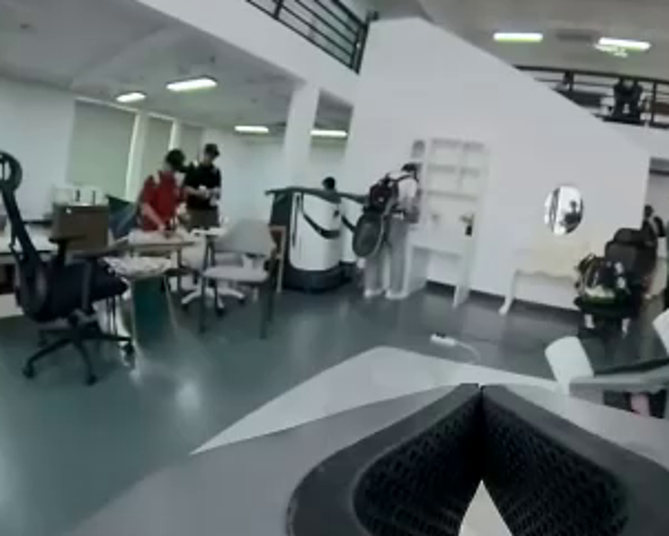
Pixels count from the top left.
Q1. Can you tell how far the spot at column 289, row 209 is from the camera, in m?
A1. Roughly 3.357 m.

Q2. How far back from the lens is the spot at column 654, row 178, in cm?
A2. 340.0 cm.

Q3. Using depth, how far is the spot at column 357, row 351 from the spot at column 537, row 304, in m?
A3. Close to 2.169 m.

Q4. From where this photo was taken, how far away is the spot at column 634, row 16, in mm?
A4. Estimated at 3416 mm.

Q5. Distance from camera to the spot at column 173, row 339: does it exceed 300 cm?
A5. No.

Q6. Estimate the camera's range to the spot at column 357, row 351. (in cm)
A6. I'd say 231.6 cm.

